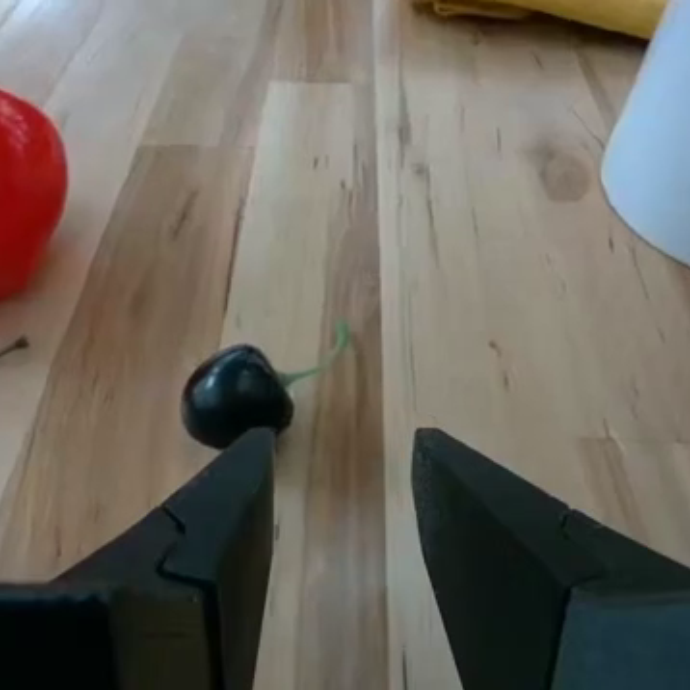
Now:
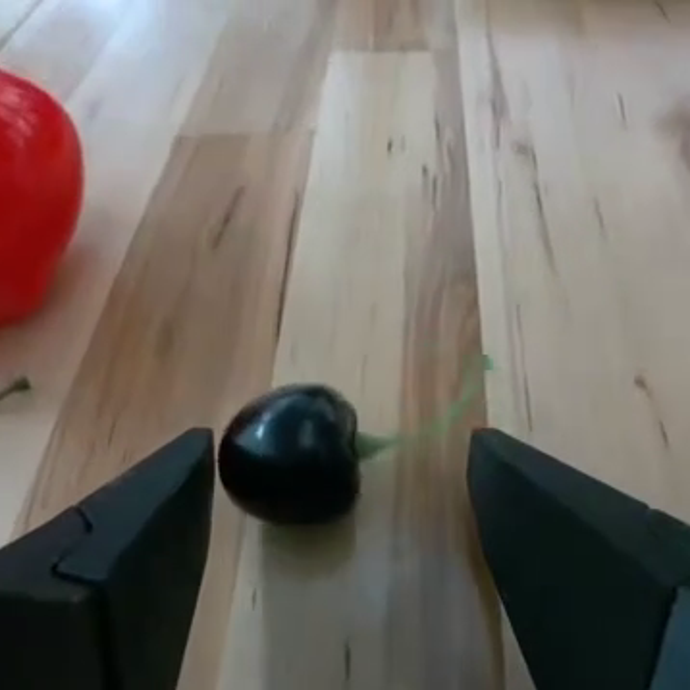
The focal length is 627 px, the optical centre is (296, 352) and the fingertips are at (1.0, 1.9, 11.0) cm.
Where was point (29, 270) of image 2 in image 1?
[25, 251]
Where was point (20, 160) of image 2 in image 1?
[18, 163]
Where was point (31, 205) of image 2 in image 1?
[26, 199]
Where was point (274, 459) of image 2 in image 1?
[223, 404]
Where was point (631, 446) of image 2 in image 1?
[484, 390]
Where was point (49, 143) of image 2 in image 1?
[40, 149]
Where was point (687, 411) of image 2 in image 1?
[523, 365]
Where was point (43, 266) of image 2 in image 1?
[36, 248]
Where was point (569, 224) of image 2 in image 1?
[452, 230]
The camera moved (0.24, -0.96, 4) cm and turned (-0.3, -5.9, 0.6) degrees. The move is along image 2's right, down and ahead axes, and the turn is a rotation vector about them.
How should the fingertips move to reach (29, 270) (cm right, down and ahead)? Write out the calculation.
In image 1: (25, 251)
Lens distortion: small
With the camera's turn undone = (25, 251) rotated by (0.3, 5.9, -0.6) degrees = (97, 254)
Disparity in x = 97 − 29 = 68 px
Pixels from centre = 97 − 296 = -199 px
Depth = (focal length × move right − pixels from centre × move ahead) ÷ disparity = (627 × 0.24 − (-199) × 4) ÷ 68 = (150.48 − (-796)) ÷ 68 = 946.48 ÷ 68 = 13.9 cm
Right of the camera = (x − centre x) × depth ÷ focal length = (29 − 296) × 13.9 ÷ 627 = -5.9 cm
Down from the camera = (y − centre y) × depth ÷ focal length = (270 − 352) × 13.9 ÷ 627 = -1.8 cm
From the fingertips = (right, down, depth) − fingertips = (-5.9, -1.8, 13.9) − (1.0, 1.9, 11.0) = (-6.9, -3.7, 2.9) cm
If I closed now, would that point be between the fingertips? no
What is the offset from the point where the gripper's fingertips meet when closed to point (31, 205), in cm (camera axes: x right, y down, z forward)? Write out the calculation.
In image 1: (26, 199)
Lens distortion: small
With the camera's turn undone = (26, 199) rotated by (0.3, 5.9, -0.6) degrees = (98, 204)
Disparity in x = 98 − 31 = 67 px
Pixels from centre = 98 − 296 = -198 px
Depth = (focal length × move right − pixels from centre × move ahead) ÷ disparity = (627 × 0.24 − (-198) × 4) ÷ 67 = (150.48 − (-792)) ÷ 67 = 942.48 ÷ 67 = 14.1 cm
Right of the camera = (x − centre x) × depth ÷ focal length = (31 − 296) × 14.1 ÷ 627 = -6.0 cm
Down from the camera = (y − centre y) × depth ÷ focal length = (205 − 352) × 14.1 ÷ 627 = -3.3 cm
From the fingertips = (right, down, depth) − fingertips = (-6.0, -3.3, 14.1) − (1.0, 1.9, 11.0) = (-7.0, -5.2, 3.1) cm
If I closed now, would that point be between the fingertips? no
